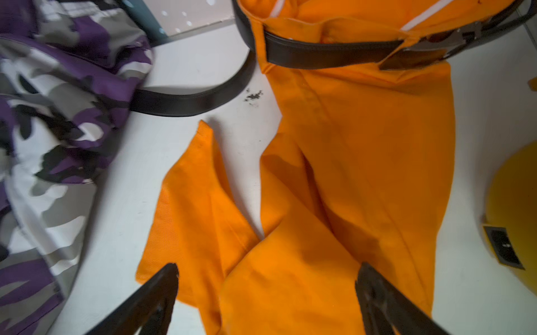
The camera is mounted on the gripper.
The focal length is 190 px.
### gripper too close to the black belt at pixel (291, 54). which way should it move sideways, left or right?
left

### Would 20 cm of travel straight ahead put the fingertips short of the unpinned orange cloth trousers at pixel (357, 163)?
No

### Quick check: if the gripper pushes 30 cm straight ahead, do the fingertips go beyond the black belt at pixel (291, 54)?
Yes

